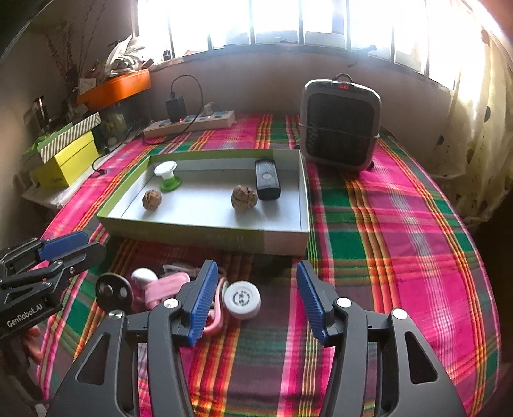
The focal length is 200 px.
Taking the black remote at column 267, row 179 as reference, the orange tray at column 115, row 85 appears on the left side in the photo.
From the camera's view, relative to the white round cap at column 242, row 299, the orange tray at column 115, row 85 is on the left.
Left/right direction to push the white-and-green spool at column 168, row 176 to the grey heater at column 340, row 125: right.
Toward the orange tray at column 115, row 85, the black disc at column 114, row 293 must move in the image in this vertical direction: up.
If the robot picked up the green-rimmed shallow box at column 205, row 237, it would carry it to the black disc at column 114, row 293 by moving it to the left in the frame.
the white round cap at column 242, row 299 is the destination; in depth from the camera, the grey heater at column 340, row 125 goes closer
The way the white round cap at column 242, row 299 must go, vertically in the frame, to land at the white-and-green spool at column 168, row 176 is up.
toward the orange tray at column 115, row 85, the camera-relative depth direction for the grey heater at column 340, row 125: farther
